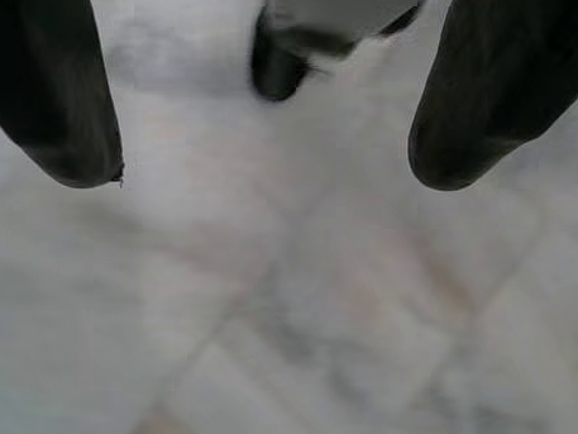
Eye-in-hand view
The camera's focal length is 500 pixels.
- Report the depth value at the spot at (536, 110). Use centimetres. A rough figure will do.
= 7
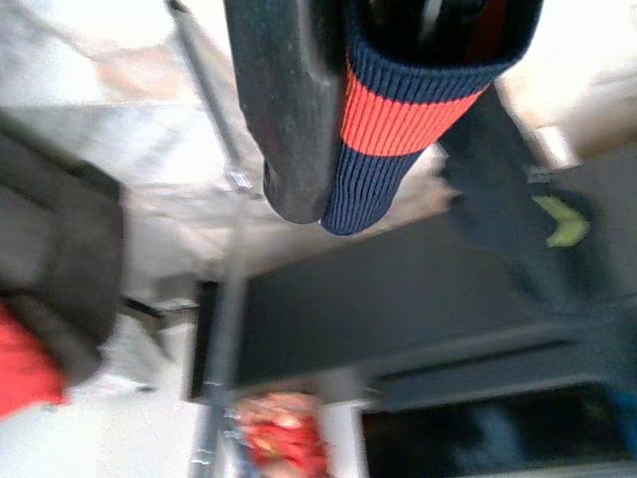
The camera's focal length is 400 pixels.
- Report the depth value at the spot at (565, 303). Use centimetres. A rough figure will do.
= 30
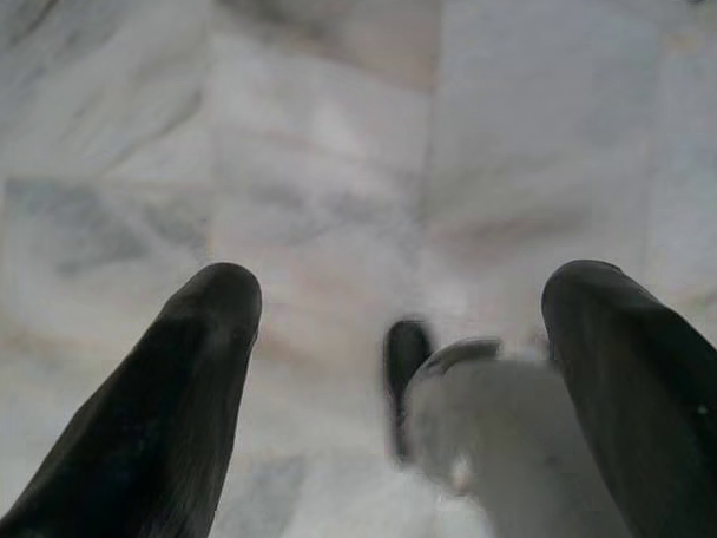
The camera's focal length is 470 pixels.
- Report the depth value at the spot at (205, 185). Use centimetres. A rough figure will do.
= 60
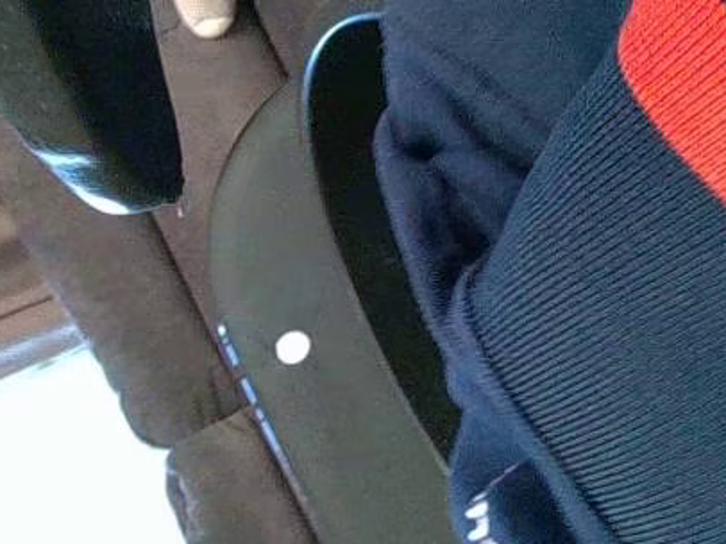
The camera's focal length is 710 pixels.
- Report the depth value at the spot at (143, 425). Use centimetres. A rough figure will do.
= 94
